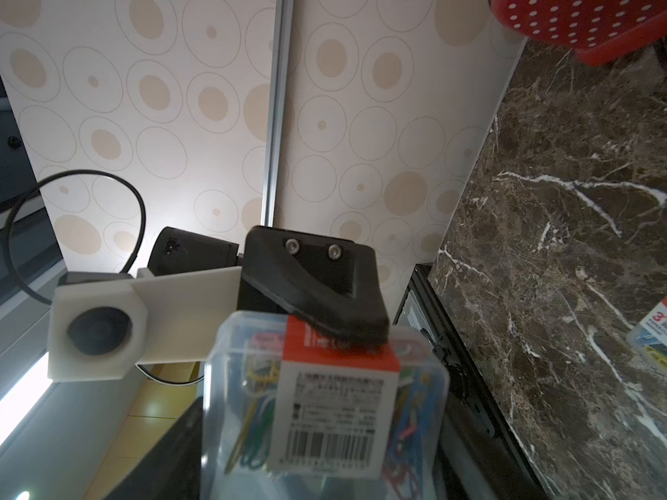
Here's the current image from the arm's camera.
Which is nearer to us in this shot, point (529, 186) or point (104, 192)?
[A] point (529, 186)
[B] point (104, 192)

[A] point (529, 186)

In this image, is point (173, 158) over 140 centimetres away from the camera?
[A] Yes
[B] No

[B] No

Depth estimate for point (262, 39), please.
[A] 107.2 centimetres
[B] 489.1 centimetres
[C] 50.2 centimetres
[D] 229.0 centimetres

[C] 50.2 centimetres

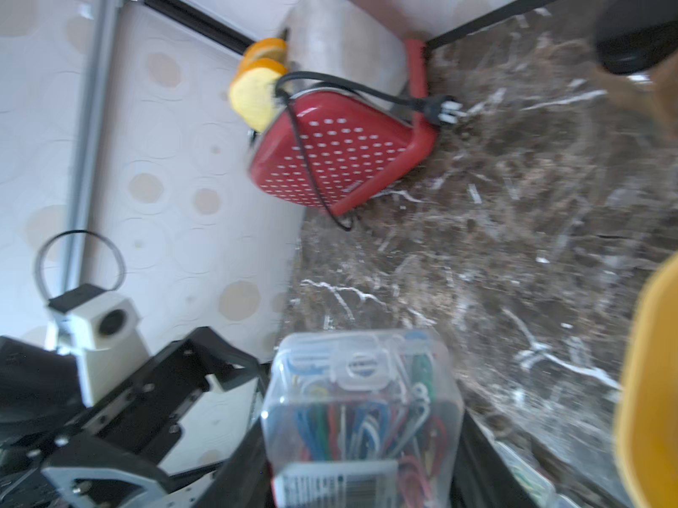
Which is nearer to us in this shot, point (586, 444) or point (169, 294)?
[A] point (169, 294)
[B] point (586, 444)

[B] point (586, 444)

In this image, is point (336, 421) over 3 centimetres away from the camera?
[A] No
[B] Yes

[B] Yes

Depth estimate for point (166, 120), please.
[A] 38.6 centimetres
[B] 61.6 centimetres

[B] 61.6 centimetres

